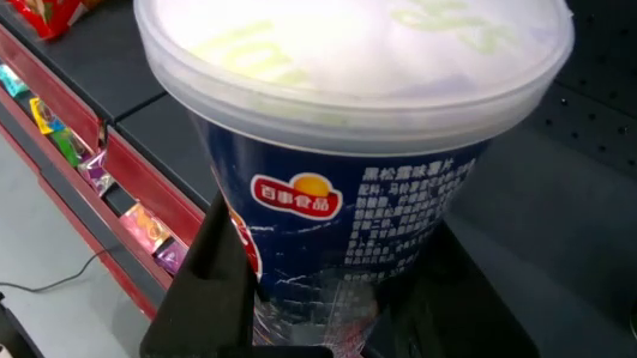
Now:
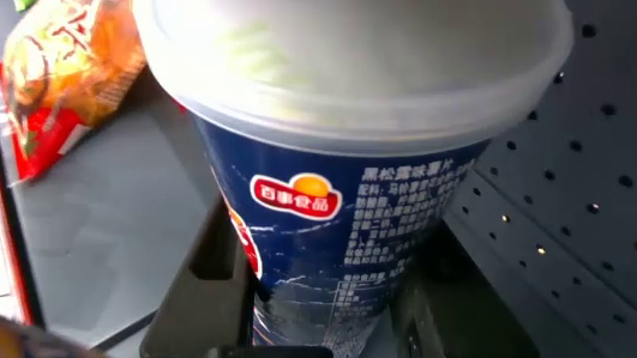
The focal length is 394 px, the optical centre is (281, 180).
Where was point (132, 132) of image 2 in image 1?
[117, 12]
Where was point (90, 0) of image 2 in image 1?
out of view
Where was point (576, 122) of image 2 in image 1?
out of view
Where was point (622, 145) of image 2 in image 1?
out of view
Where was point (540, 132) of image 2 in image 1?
out of view
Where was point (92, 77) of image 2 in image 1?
out of view
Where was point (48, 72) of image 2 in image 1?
out of view
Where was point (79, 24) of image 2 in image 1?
out of view
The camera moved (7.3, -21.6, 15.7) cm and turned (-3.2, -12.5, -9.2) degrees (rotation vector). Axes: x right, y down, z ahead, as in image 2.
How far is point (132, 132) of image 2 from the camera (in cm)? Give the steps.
Match in image 1: (117, 12)
Lens distortion: small
Without the rotation = (117, 12) rotated by (3.2, 12.5, 9.2) degrees = (237, -21)
Parallax in y = -21 − 132 = -153 px
Pixels from centre = -21 − 180 = -201 px
Depth = (focal length × move down − pixels from centre × move ahead) ÷ parallax = (394 × (-21.6) − (-201) × 15.7) ÷ (-153) = (-8510.4 − (-3155.7)) ÷ (-153) = -5354.7 ÷ (-153) = 35.0 cm
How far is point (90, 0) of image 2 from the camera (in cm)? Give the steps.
Match in image 1: out of view, so can't triangulate
Depth by eye ≈ 27.5 cm
